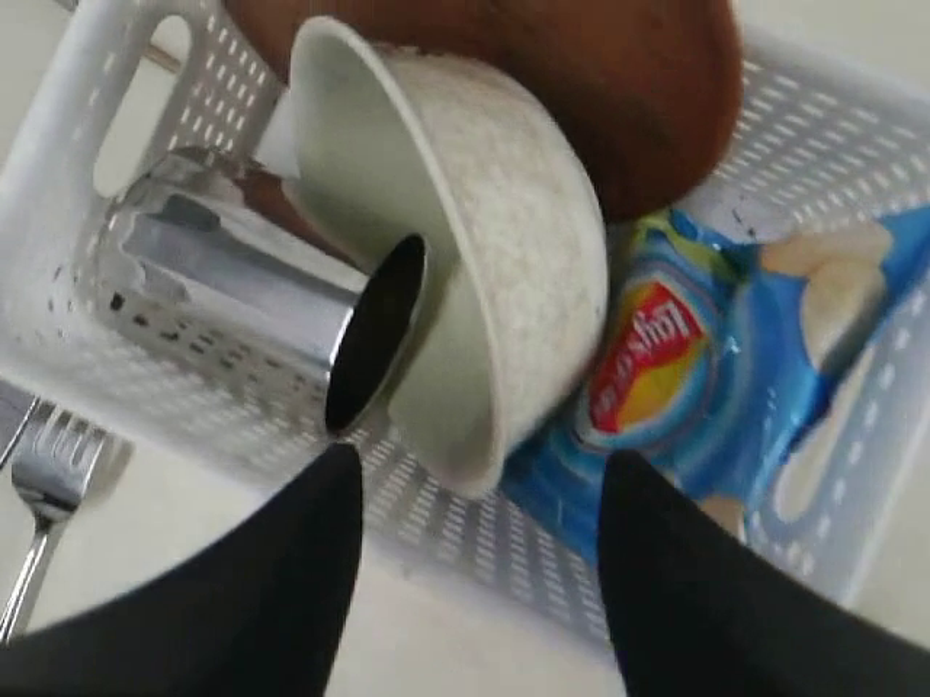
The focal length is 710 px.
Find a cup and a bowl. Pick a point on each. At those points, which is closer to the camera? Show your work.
Cup: pixel (249, 278), depth ≈ 18.0 cm
Bowl: pixel (494, 247), depth ≈ 13.1 cm
Depths: 13.1 < 18.0
Answer: bowl
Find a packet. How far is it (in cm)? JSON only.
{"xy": [698, 378], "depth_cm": 16.4}
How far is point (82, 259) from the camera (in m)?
0.196
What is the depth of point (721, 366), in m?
0.161
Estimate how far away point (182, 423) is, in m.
0.180
